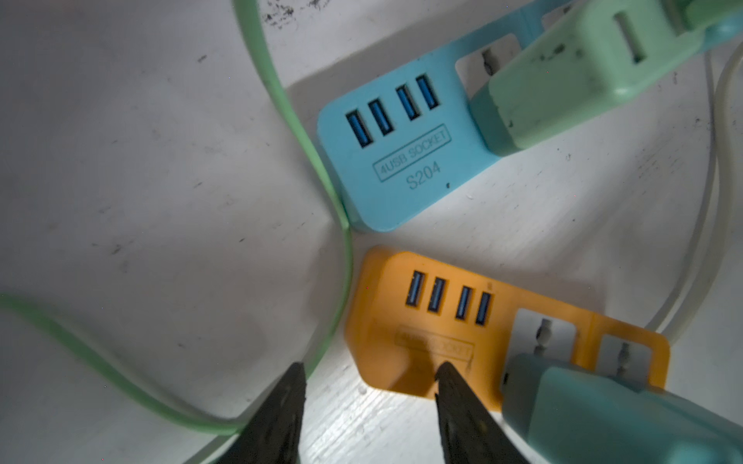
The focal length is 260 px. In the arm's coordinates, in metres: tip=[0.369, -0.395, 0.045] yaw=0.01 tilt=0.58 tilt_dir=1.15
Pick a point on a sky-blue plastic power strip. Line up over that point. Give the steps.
Sky-blue plastic power strip: pixel (385, 205)
Going straight down, the gripper lands at: (370, 374)
Gap right in the picture ≈ 0.006 m
Gap up in the picture ≈ 0.058 m
Picture right, in the arm's axes = (cos(yaw), sin(yaw)) = (cos(0.01), sin(0.01)) = (1.000, 0.010)
Picture up, in the arm's axes = (-sin(yaw), cos(yaw)) = (-0.010, 1.000)
Move = gap right · picture right + gap up · picture up = 0.006 · (1.000, 0.010) + 0.058 · (-0.010, 1.000) = (0.005, 0.058) m
New position = tip + move = (0.369, -0.395) + (0.005, 0.058) = (0.374, -0.337) m
Length of the move = √(0.005² + 0.058²) = 0.058 m
Already lined up (within 0.02 m)? 0.058 ≥ 0.02, so no
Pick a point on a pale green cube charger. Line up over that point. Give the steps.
Pale green cube charger: pixel (562, 92)
Going straight down, the gripper lands at: (370, 374)
Gap right in the picture ≈ 0.045 m
Gap up in the picture ≈ 0.085 m
Picture right, in the arm's axes = (cos(yaw), sin(yaw)) = (cos(0.01), sin(0.01)) = (1.000, 0.010)
Picture up, in the arm's axes = (-sin(yaw), cos(yaw)) = (-0.010, 1.000)
Move = gap right · picture right + gap up · picture up = 0.045 · (1.000, 0.010) + 0.085 · (-0.010, 1.000) = (0.044, 0.085) m
New position = tip + move = (0.369, -0.395) + (0.044, 0.085) = (0.413, -0.310) m
Length of the move = √(0.044² + 0.085²) = 0.096 m
Already lined up (within 0.02 m)? 0.096 ≥ 0.02, so no
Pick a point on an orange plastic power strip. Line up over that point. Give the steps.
Orange plastic power strip: pixel (381, 305)
Going straight down, the gripper lands at: (370, 374)
Gap right in the picture ≈ 0.004 m
Gap up in the picture ≈ 0.023 m
Picture right, in the arm's axes = (cos(yaw), sin(yaw)) = (cos(0.01), sin(0.01)) = (1.000, 0.010)
Picture up, in the arm's axes = (-sin(yaw), cos(yaw)) = (-0.010, 1.000)
Move = gap right · picture right + gap up · picture up = 0.004 · (1.000, 0.010) + 0.023 · (-0.010, 1.000) = (0.004, 0.023) m
New position = tip + move = (0.369, -0.395) + (0.004, 0.023) = (0.373, -0.372) m
Length of the move = √(0.004² + 0.023²) = 0.023 m
Already lined up (within 0.02 m)? 0.023 ≥ 0.02, so no
